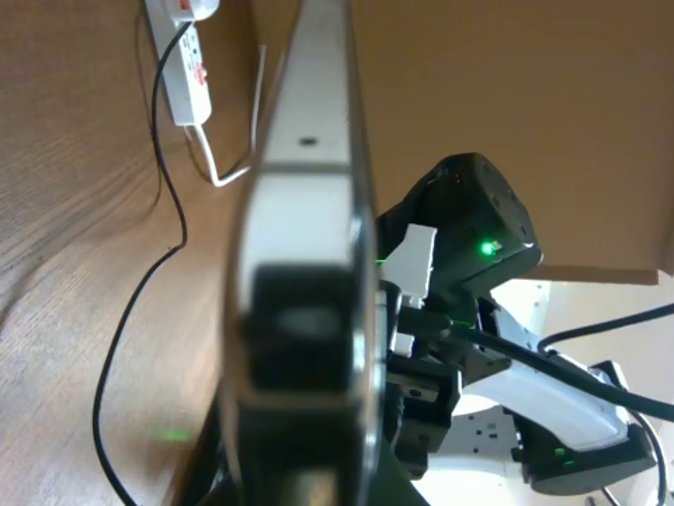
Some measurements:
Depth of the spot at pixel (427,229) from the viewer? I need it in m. 0.176 m
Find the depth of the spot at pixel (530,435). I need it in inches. 17.5 in
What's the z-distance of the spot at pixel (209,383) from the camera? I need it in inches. 22.3 in
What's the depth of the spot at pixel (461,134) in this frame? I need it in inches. 32.0 in
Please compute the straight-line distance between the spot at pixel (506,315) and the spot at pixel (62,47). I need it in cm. 36.9 cm
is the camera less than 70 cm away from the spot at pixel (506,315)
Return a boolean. true
